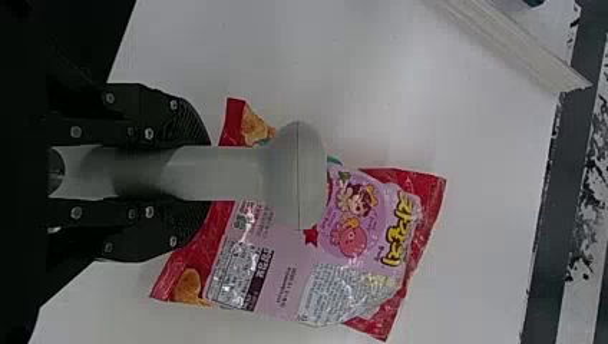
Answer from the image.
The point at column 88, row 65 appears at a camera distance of 24.4 cm.
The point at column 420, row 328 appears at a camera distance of 38.8 cm.
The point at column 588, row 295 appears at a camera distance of 193.5 cm.
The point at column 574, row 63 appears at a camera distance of 188.0 cm.
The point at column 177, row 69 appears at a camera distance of 27.4 cm.
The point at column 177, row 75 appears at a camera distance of 27.4 cm.
